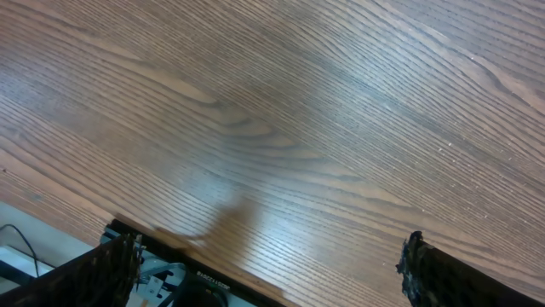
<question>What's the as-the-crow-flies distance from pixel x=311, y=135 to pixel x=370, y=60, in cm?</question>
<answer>10 centimeters.</answer>
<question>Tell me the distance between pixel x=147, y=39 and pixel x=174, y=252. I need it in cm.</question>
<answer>25 centimeters.</answer>
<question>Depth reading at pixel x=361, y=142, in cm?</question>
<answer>30 centimeters.</answer>
